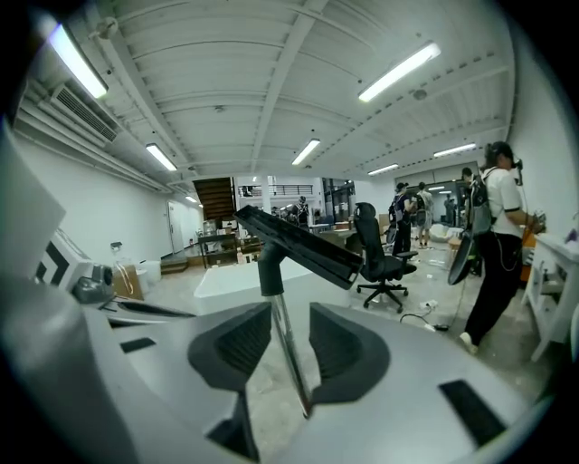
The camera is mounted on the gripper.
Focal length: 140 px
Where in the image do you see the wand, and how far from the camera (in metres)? (x=289, y=354), 0.20 m
